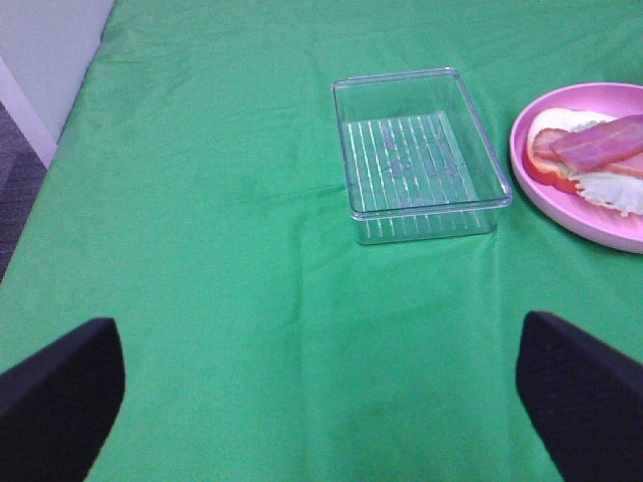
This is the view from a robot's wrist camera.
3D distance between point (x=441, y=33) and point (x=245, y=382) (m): 0.50
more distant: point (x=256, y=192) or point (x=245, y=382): point (x=256, y=192)
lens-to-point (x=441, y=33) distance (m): 0.65
